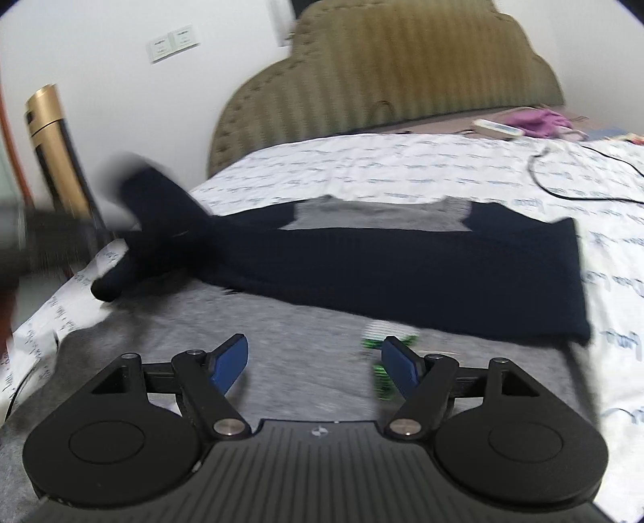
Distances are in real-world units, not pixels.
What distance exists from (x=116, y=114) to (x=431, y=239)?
41.15 inches

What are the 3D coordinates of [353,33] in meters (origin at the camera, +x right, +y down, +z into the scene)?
(0.124, -0.835, 0.811)

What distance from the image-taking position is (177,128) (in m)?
0.844

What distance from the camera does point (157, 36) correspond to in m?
0.668

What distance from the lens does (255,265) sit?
282mm

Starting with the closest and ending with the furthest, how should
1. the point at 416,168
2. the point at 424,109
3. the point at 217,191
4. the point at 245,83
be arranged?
the point at 416,168, the point at 217,191, the point at 245,83, the point at 424,109

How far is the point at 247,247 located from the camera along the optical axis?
0.302m

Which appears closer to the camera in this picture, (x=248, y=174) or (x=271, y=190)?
(x=271, y=190)

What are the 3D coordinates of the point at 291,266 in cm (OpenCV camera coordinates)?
(-2.4, -0.3, 27.1)

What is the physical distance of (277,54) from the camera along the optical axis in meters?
0.834

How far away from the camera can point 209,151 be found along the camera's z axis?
91.3cm

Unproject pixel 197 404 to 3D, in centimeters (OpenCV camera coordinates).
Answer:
(-3.0, 3.3, 6.5)

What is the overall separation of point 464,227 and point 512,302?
11.9 centimetres

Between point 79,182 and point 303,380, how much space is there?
0.922 metres

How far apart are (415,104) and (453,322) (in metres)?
1.110

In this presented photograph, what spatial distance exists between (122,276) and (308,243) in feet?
0.745

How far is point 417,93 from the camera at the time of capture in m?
0.986

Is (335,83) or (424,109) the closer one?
(335,83)

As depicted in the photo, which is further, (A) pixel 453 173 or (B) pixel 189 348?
(A) pixel 453 173

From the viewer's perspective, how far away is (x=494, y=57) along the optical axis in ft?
3.190

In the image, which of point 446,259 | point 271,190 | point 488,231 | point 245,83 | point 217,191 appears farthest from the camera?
point 245,83

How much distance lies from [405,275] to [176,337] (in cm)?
19.5

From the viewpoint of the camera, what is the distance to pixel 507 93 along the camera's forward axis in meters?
1.085
